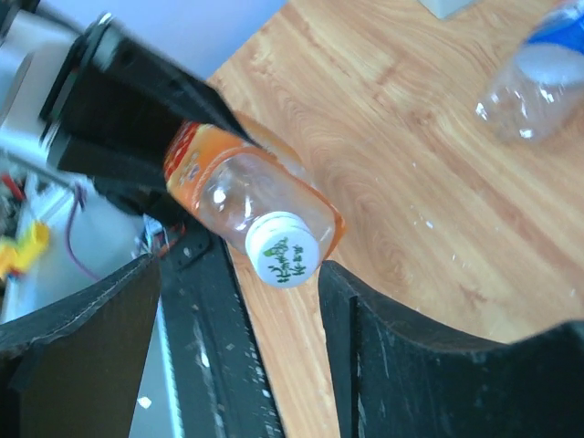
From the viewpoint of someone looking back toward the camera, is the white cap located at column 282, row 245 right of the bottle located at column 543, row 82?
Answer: yes
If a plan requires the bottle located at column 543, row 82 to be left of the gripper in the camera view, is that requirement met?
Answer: no
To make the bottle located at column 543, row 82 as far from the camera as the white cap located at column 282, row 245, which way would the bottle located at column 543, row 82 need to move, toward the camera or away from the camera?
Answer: toward the camera
